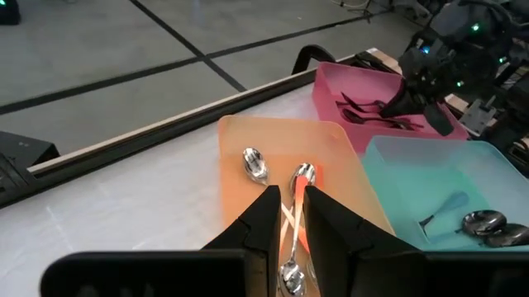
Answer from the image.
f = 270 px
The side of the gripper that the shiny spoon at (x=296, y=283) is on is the right.
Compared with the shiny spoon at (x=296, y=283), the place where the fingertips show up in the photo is higher.
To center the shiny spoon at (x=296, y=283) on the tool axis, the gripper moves 1.9 cm right and 16.6 cm down.
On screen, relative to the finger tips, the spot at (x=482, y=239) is lower.
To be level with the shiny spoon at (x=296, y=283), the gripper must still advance 11.4 cm.
